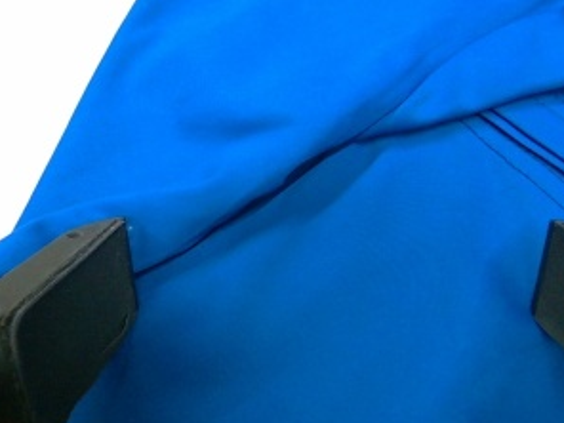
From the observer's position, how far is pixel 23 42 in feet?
0.47

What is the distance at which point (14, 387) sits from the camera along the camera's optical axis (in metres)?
0.06

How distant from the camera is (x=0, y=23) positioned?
14.7 cm

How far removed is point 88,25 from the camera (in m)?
0.14

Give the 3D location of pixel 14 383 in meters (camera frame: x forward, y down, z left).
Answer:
(0.058, 0.024, 0.037)

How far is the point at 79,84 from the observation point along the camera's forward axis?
12.3 cm

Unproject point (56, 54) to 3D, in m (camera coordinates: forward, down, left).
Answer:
(0.139, -0.052, 0.075)

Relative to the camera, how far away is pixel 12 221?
10.0cm

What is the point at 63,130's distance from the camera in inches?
4.39

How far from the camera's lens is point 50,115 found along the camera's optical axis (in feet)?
0.41

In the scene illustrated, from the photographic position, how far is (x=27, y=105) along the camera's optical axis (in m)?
0.13

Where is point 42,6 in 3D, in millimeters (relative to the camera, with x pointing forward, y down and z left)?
(150, -73, 86)
